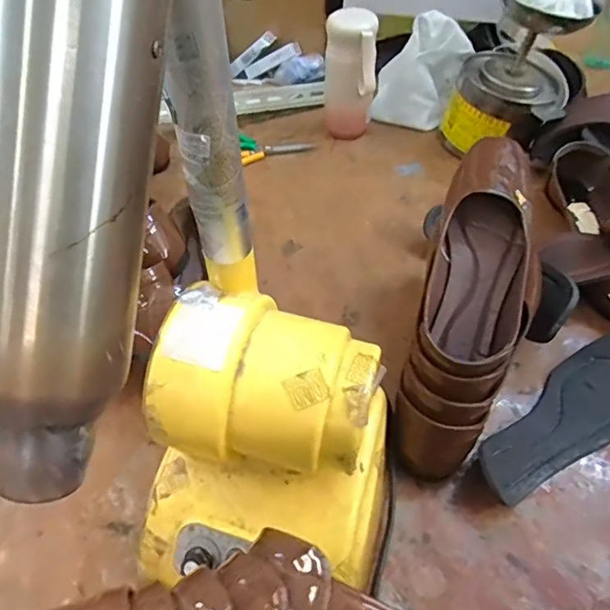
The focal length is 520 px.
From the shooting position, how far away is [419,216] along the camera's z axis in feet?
2.320

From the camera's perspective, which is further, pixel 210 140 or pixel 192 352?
pixel 192 352

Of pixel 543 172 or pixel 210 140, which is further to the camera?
pixel 543 172

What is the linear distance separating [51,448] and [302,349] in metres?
0.190

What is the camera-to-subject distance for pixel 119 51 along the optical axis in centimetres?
16.4

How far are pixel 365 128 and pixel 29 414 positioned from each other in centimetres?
74.2

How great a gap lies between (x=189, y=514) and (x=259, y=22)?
2.736 feet

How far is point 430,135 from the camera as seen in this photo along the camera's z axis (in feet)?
2.644

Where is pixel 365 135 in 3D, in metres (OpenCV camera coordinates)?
(0.096, -0.269, 0.825)

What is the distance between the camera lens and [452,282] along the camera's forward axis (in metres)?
0.506

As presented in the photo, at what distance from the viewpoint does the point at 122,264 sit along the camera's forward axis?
18.7cm

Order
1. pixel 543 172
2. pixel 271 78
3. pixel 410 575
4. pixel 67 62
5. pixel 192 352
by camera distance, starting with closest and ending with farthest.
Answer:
pixel 67 62 < pixel 192 352 < pixel 410 575 < pixel 543 172 < pixel 271 78

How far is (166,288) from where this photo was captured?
49.6 cm

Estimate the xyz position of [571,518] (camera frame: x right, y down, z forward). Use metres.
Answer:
(0.230, 0.185, 0.470)

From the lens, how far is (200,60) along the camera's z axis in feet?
0.790

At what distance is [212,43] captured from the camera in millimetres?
242

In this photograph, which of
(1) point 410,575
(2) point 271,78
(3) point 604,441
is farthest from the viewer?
(2) point 271,78

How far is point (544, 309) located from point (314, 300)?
9.92 inches

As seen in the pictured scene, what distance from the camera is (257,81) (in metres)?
0.946

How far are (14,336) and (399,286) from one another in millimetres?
519

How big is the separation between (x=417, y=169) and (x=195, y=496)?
22.00 inches

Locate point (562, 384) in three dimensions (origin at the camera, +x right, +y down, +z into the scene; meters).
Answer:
(0.258, 0.079, 0.539)
